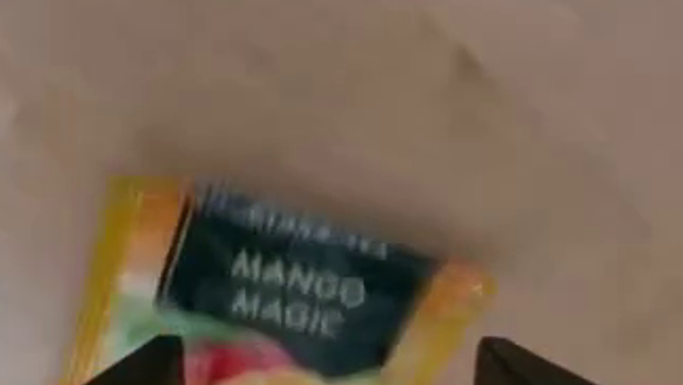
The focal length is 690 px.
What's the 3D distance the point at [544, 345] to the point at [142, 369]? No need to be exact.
63 millimetres
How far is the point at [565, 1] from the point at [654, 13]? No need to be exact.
12 millimetres
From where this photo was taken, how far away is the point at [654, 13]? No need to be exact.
91 millimetres
